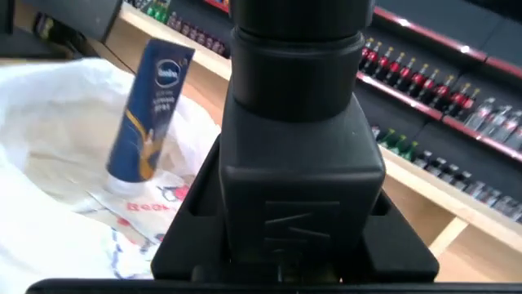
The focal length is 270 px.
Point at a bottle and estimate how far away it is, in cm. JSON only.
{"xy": [475, 119], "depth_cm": 146.7}
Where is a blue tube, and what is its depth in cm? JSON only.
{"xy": [167, 57], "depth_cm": 27.6}
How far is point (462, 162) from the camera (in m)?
1.624
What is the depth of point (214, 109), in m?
0.585
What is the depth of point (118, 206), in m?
0.303
